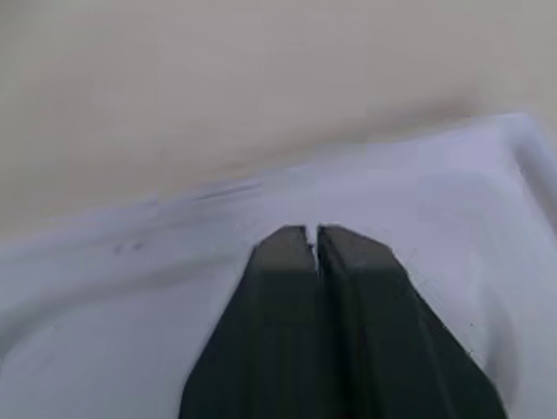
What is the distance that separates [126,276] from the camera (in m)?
0.138

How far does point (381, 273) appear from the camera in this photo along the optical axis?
0.076 m

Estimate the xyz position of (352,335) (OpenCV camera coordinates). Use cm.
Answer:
(0.8, 1.3, 6.7)

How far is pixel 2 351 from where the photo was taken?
126 mm

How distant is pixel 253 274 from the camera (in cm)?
7.8

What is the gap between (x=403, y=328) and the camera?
0.223 ft

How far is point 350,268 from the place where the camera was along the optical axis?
7.7 centimetres

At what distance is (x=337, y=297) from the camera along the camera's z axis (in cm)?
7.3

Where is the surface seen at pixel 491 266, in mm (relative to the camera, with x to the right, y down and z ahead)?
(47, 13, 146)

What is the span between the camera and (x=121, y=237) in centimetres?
14.6

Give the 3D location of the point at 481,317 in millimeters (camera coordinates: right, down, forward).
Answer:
(43, 23, 139)

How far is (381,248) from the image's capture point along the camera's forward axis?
84 mm
